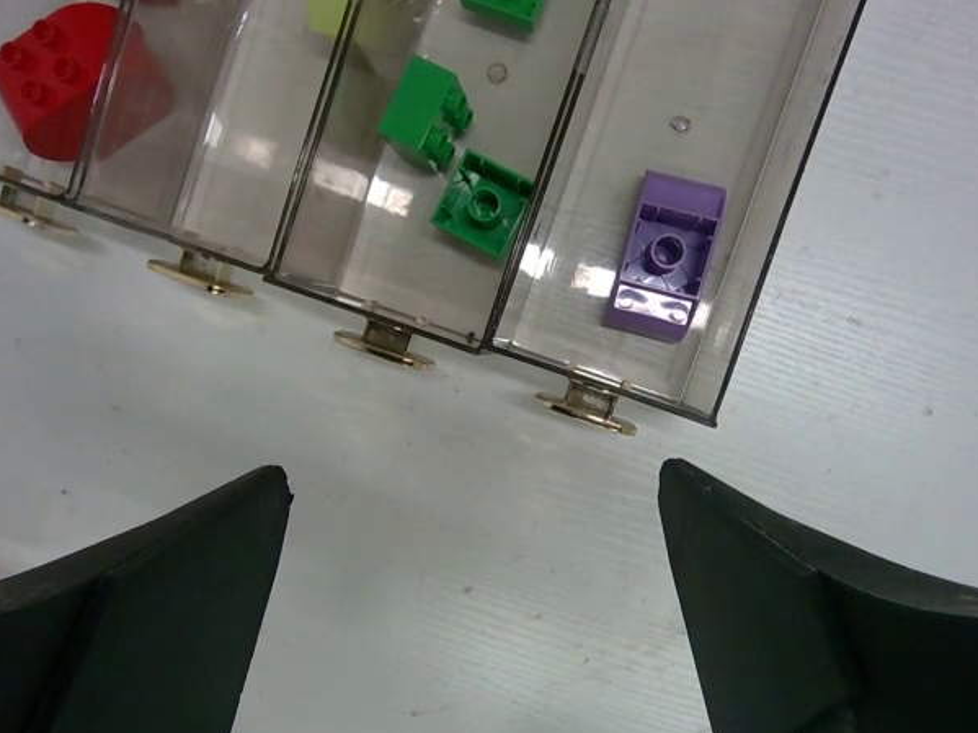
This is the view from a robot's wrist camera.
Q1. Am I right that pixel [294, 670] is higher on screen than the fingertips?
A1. No.

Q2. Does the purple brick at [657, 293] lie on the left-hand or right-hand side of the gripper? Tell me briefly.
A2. Right for the purple brick at [657, 293].

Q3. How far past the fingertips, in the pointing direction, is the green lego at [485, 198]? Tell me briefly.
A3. About 14.2 centimeters, forward only.

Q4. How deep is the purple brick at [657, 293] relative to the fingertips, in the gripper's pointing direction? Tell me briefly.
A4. The purple brick at [657, 293]: 10.6 centimeters.

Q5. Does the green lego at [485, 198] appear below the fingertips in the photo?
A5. No.

